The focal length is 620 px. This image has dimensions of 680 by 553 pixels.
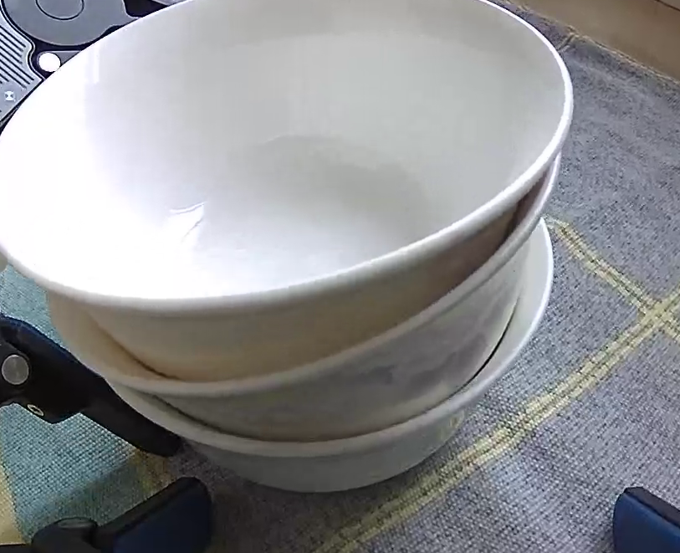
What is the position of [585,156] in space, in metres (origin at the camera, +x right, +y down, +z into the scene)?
(0.101, -0.052, 0.243)

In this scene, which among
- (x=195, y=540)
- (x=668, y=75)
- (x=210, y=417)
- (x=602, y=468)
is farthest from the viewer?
(x=668, y=75)

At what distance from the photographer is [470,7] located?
130 mm

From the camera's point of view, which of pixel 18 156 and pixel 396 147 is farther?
pixel 396 147

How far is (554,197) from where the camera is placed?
0.743ft

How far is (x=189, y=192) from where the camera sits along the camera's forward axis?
150 mm

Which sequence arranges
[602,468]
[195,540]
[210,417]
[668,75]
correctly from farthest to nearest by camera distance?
[668,75] → [602,468] → [195,540] → [210,417]

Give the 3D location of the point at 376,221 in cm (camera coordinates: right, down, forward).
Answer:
(0.9, -1.4, 15.5)

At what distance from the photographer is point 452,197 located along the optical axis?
0.145 metres

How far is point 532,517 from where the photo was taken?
5.49 inches

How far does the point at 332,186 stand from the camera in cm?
15.8

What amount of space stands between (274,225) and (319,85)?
0.038 metres

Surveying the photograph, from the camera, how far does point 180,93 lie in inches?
5.82

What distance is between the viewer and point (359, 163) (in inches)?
6.22

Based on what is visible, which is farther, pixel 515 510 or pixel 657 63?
pixel 657 63

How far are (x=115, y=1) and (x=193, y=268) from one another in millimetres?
111

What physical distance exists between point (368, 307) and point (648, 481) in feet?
0.364

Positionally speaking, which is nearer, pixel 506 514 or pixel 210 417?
pixel 210 417

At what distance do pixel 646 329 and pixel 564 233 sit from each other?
47 millimetres

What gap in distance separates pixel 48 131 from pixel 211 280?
1.99 inches

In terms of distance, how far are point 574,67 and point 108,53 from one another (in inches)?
9.78

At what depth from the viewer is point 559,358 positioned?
17.5 cm

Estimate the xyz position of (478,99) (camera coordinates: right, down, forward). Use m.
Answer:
(0.030, -0.040, 0.134)
